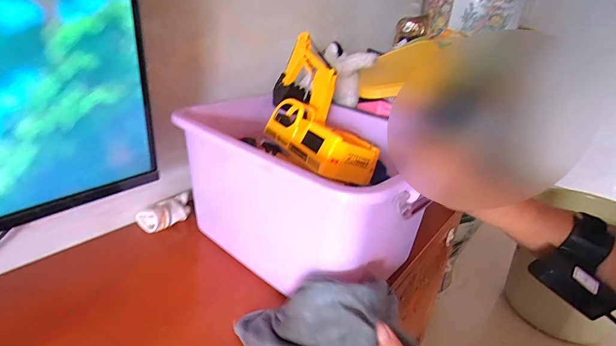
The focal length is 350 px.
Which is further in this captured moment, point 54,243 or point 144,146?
point 54,243

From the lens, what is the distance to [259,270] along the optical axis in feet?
1.49

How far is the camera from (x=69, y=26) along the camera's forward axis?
33.1cm

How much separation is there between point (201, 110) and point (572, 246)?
1.565 feet

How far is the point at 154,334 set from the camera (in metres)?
0.37

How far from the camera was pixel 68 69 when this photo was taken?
1.122ft

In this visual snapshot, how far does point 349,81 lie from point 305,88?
0.10 m

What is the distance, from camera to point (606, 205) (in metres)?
1.07

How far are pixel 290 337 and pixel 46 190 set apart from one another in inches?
11.54

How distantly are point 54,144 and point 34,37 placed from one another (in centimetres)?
10.3

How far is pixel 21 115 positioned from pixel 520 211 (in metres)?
0.50

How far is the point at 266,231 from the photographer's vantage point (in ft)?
1.36

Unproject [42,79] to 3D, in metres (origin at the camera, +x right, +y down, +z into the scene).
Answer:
(-0.249, -0.088, 0.328)

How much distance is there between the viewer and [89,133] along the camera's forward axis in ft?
1.24

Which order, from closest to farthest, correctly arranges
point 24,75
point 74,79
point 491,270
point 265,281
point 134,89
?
1. point 24,75
2. point 74,79
3. point 134,89
4. point 265,281
5. point 491,270

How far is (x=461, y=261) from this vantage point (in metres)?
1.16

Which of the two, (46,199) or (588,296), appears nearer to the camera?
(588,296)

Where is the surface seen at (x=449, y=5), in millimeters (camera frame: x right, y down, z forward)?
(315, -376, 781)

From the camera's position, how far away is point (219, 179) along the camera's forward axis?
447 mm

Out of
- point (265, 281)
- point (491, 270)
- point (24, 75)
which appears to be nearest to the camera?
point (24, 75)

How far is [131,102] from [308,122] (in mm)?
220

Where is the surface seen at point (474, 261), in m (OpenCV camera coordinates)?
(0.546, 0.292, 1.147)
